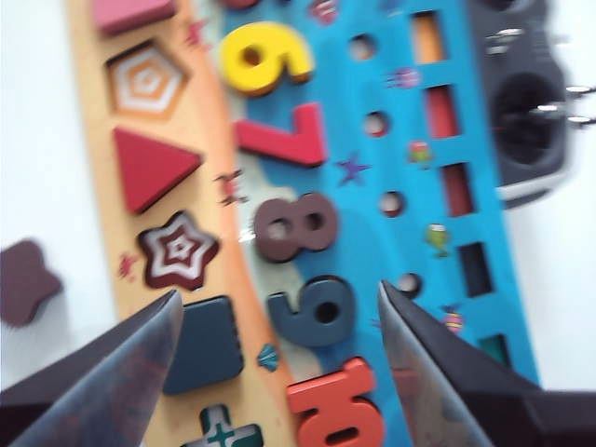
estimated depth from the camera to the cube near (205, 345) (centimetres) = 17
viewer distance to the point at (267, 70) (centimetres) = 17
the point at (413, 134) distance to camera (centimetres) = 21
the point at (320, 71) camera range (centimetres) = 20
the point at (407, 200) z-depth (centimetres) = 21
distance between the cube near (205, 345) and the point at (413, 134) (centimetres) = 14
